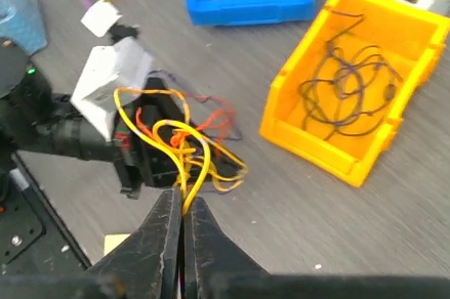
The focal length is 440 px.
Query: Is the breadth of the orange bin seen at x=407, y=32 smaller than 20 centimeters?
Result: yes
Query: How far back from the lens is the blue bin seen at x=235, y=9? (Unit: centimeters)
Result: Looks like 52.9 centimeters.
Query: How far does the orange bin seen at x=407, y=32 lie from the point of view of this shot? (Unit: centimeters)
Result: About 46.3 centimeters from the camera.
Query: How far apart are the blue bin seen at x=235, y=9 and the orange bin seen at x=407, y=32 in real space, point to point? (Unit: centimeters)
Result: Roughly 19.2 centimeters in a straight line.
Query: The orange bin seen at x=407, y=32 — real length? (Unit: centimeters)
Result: It measures roughly 18.3 centimeters.
